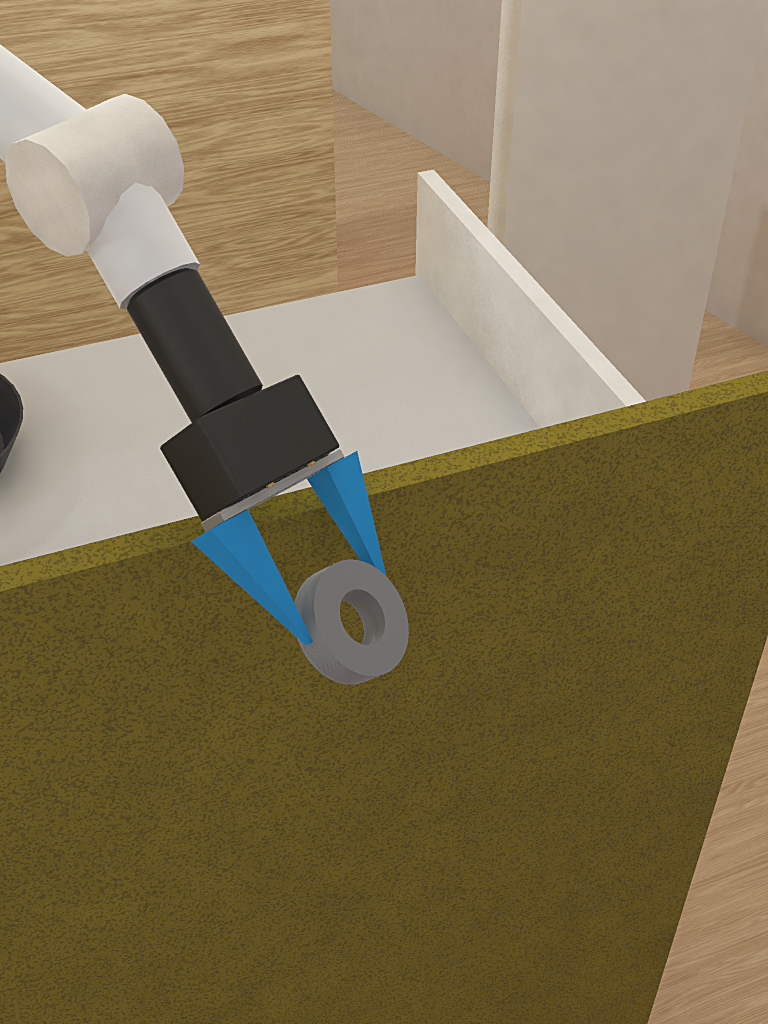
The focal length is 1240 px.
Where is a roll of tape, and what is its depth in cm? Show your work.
Pixel: (373, 612)
Endpoints: (324, 569), (377, 676)
Apparent span = sqrt((377 - 324)**2 + (676 - 569)**2) = 119 px
Physical span ~ 6.5 cm
Depth = focal length * physical span / apparent span = 1240 * 6.5 / 119 = 67.7 cm
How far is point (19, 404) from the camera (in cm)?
123.3
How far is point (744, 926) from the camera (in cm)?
174.0
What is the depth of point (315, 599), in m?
0.66
